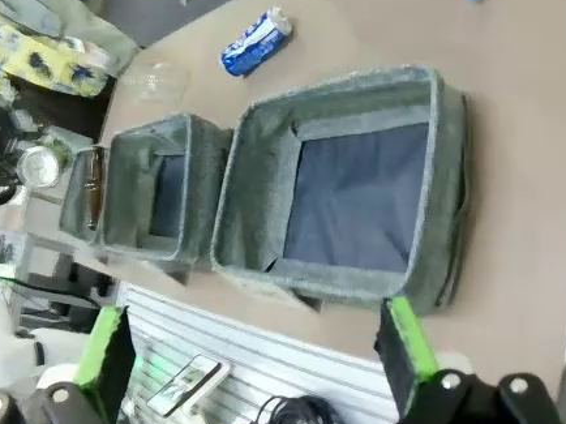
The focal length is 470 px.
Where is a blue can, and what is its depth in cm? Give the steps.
Location: (262, 38)
Edge pixels: (245, 30), (269, 56)
Size in pixels = √((269 - 245)² + (56 - 30)²) = 35 px
True size ≈ 5.7 cm
Depth = focal length · true size / size in pixels = 470 · 5.7 / 35 = 76.5 cm
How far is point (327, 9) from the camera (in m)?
0.669
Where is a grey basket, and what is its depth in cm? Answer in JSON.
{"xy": [265, 221], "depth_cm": 61.7}
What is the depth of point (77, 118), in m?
1.407
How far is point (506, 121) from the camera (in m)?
0.407
